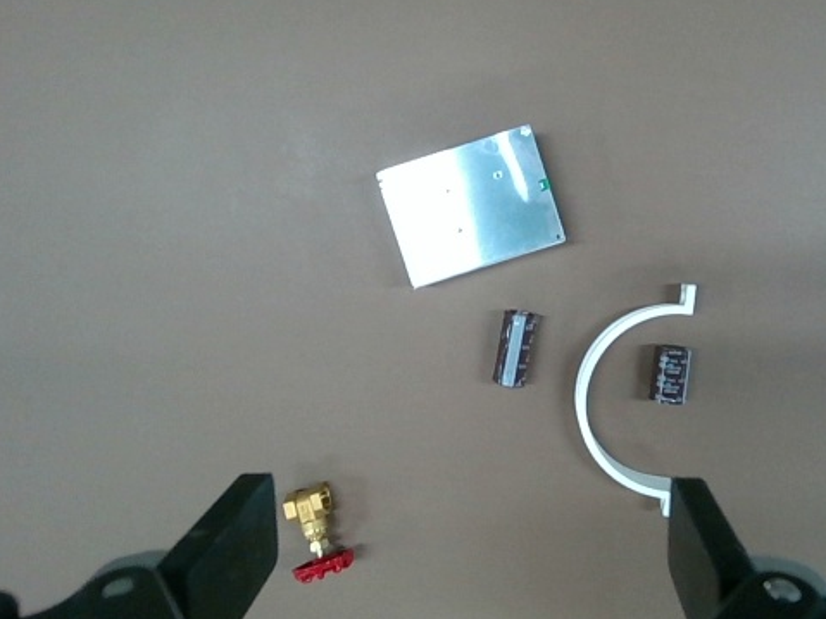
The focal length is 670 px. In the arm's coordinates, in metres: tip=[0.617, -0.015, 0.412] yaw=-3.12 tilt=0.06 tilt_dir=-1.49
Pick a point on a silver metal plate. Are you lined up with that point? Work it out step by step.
Silver metal plate: pixel (471, 206)
Going straight down, the gripper lands at: (505, 323)
Error right in the image ~ -0.024 m
Error up in the image ~ 0.098 m
Image right, in the arm's axes = (cos(yaw), sin(yaw)) = (cos(-3.12), sin(-3.12)) = (-1.000, -0.022)
Image up, in the arm's axes = (-sin(yaw), cos(yaw)) = (0.022, -1.000)
Move = error right * image right + error up * image up = -0.024 * (-1.000, -0.022) + 0.098 * (0.022, -1.000) = (0.026, -0.097) m
Target = tip + move = (0.617, -0.015) + (0.026, -0.097) = (0.643, -0.112) m
Length of the move = sqrt(0.026**2 + (-0.097)**2) = 0.100 m
Lined up (within 0.02 m)? 0.100 >= 0.02, so no
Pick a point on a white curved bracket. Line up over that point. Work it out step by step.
White curved bracket: pixel (649, 485)
Going straight down, the gripper lands at: (505, 323)
Error right in the image ~ 0.120 m
Error up in the image ~ -0.142 m
Image right, in the arm's axes = (cos(yaw), sin(yaw)) = (cos(-3.12), sin(-3.12)) = (-1.000, -0.022)
Image up, in the arm's axes = (-sin(yaw), cos(yaw)) = (0.022, -1.000)
Move = error right * image right + error up * image up = 0.120 * (-1.000, -0.022) + (-0.142) * (0.022, -1.000) = (-0.123, 0.139) m
Target = tip + move = (0.617, -0.015) + (-0.123, 0.139) = (0.494, 0.124) m
Length of the move = sqrt((-0.123)**2 + 0.139**2) = 0.186 m
Lined up before the move (within 0.02 m)? 0.186 >= 0.02, so no
